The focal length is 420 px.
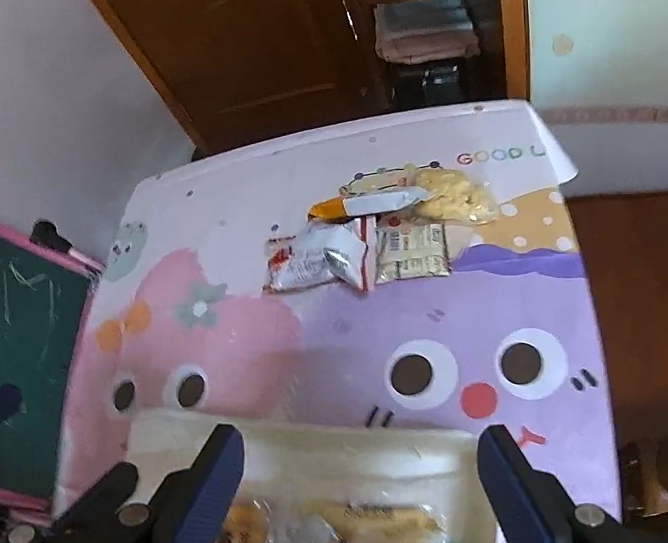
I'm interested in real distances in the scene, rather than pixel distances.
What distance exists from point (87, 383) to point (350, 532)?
422mm

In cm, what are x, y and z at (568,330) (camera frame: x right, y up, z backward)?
(21.2, -4.9, -33.3)

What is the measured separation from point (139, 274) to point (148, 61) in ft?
4.217

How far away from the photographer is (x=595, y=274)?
3.320 ft

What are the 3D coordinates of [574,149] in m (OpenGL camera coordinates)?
(0.649, 0.354, -0.979)

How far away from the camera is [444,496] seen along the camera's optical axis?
0.951 feet

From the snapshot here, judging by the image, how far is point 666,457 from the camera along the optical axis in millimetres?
358

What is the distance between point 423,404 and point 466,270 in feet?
0.456

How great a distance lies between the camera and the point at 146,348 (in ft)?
1.591

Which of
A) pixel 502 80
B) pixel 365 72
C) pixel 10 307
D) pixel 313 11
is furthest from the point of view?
pixel 365 72

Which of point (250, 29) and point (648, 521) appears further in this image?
point (250, 29)

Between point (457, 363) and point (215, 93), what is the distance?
5.176 feet

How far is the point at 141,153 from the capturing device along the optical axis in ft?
4.732

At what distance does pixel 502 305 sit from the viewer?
1.203 feet

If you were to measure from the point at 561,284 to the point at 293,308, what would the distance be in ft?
0.902

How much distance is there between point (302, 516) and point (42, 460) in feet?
1.985

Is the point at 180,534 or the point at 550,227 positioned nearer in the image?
the point at 180,534

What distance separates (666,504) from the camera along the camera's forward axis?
0.342 metres

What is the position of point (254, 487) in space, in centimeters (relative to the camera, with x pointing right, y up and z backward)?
(-7.6, -19.5, -34.2)

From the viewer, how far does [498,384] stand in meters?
0.330

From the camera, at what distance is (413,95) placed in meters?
1.161

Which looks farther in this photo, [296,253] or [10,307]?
[10,307]

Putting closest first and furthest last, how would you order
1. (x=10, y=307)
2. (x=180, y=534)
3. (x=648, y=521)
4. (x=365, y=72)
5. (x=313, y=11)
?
(x=180, y=534)
(x=648, y=521)
(x=10, y=307)
(x=313, y=11)
(x=365, y=72)
